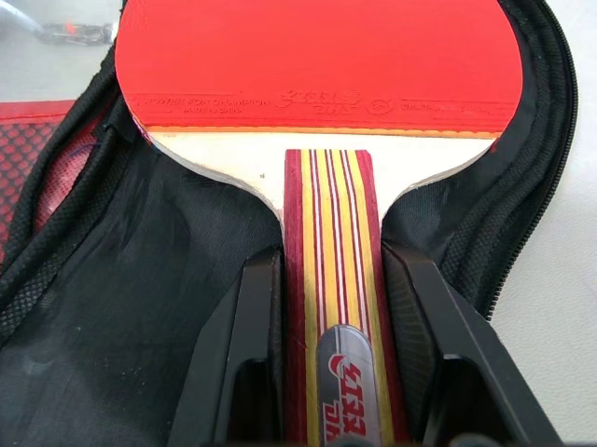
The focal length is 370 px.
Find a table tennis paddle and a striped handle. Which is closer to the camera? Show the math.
Table tennis paddle: pixel (328, 107), depth ≈ 11.7 cm
Striped handle: pixel (342, 386), depth ≈ 7.3 cm
Comparison: 7.3 < 11.7
Closer to the camera: striped handle
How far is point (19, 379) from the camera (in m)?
0.096
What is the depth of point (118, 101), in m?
0.137
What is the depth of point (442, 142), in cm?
11.5
